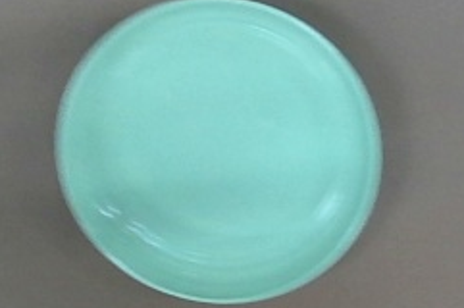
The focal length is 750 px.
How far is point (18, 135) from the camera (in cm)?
48.7
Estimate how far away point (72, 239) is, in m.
0.510
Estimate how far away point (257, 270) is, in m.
0.500
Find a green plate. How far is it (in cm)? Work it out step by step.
Pixel: (222, 153)
Edges: (56, 151), (380, 151)
Size in the image = 380 - 56 = 324 px
Real size: about 19.9 cm
Distance = focal length * real size / size in the image = 750 * 19.9 / 324 = 46.1 cm
